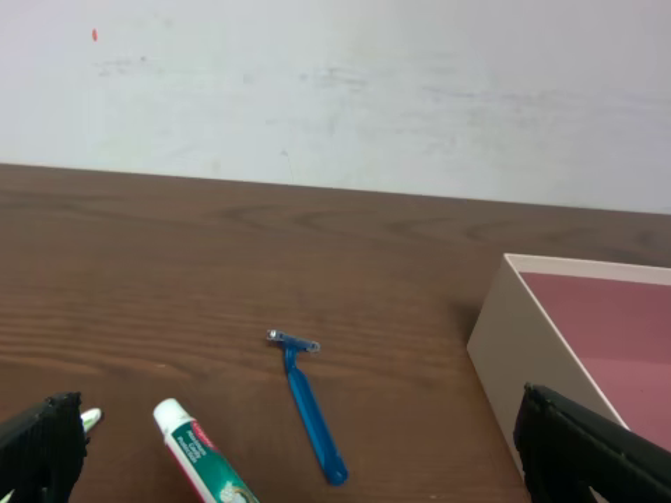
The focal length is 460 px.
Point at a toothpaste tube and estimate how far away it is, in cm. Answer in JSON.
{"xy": [214, 479], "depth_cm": 23.5}
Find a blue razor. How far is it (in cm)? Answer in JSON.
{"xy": [292, 344], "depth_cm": 35.0}
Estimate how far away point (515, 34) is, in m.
0.526
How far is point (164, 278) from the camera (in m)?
0.414
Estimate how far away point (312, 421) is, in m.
0.291
